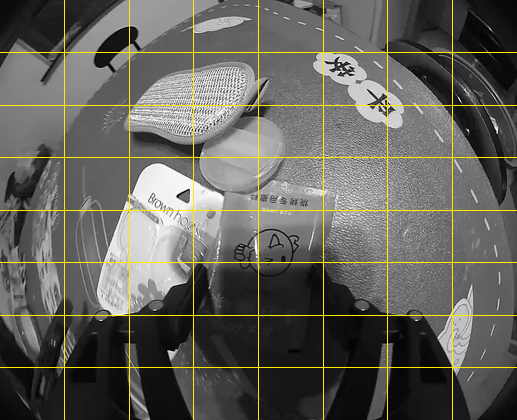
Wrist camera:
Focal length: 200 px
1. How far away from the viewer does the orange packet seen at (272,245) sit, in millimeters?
123 millimetres
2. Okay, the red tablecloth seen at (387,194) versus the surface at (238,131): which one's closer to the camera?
The red tablecloth seen at (387,194)
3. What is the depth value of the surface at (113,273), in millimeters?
149 millimetres
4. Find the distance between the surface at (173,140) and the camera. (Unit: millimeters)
146 millimetres
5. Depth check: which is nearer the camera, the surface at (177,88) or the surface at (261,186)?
The surface at (261,186)
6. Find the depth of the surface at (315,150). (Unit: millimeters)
136 millimetres
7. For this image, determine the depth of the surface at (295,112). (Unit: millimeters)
145 millimetres
